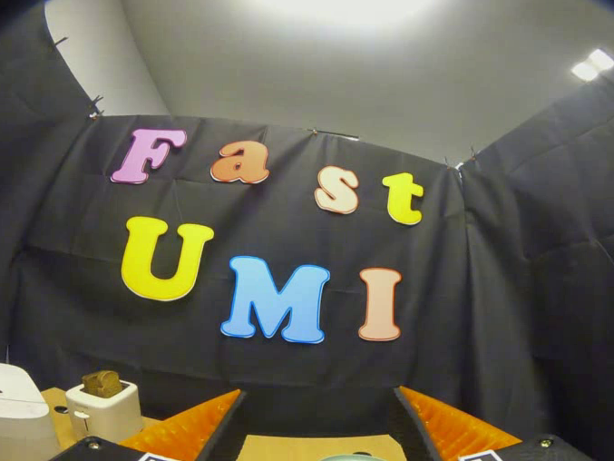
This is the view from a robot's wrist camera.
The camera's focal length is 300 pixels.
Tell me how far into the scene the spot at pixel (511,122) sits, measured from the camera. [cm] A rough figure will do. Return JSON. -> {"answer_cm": 209}
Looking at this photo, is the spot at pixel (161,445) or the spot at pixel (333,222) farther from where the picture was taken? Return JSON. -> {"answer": "spot at pixel (333,222)"}
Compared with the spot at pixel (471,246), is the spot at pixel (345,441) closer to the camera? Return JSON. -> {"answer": true}
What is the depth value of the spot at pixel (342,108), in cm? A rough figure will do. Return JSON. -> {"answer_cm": 262}
